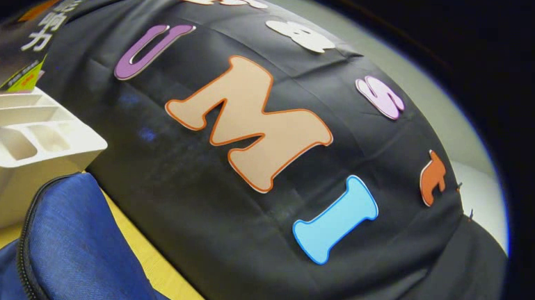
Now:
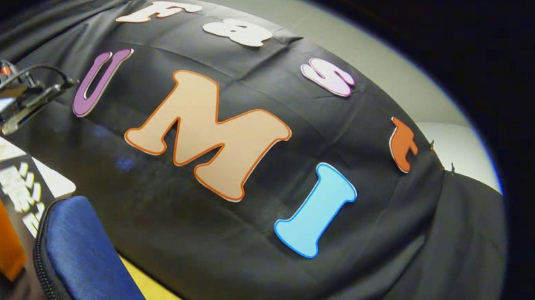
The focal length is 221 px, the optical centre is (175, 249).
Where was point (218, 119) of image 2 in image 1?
[265, 110]
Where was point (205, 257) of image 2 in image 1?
[217, 241]
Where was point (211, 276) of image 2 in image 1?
[219, 261]
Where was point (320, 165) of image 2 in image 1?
[351, 177]
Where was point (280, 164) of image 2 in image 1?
[313, 166]
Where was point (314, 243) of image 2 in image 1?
[326, 250]
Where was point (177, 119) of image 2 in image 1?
[223, 100]
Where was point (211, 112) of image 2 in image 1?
[259, 102]
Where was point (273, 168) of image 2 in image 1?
[306, 169]
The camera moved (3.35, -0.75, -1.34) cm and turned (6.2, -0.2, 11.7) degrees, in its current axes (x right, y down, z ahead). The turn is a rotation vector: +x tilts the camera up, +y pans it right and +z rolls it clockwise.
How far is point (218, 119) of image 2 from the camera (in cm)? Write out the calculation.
Match in image 1: (265, 110)
Lens distortion: too large to triangulate
Depth ~ 46.3 cm
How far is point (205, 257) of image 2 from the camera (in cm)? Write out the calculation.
Match in image 1: (217, 241)
Lens distortion: small
Without the rotation = (217, 241) rotated by (-6.2, 0.2, -11.7) degrees = (218, 256)
Parallax in x = 218 - 205 = 13 px
Pixels from centre = 218 - 175 = 43 px
Depth = (focal length * move right - pixels from centre * move ahead) / parallax = (221 * 3.35 - 43 * (-1.34)) / 13 = (740.35 - (-57.62)) / 13 = 797.97 / 13 = 61.4 cm
